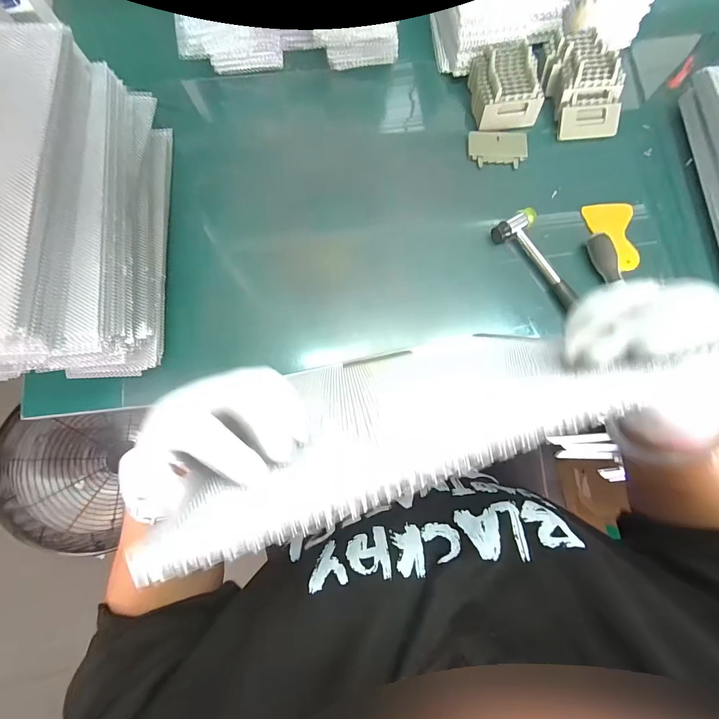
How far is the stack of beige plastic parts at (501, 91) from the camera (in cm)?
52.6
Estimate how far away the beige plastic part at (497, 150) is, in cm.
53.6
